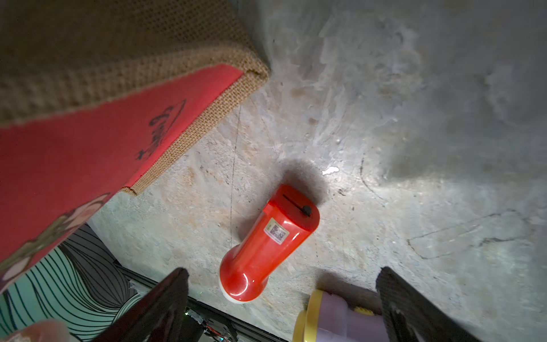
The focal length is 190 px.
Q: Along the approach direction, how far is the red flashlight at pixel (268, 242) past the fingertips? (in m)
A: 0.04 m
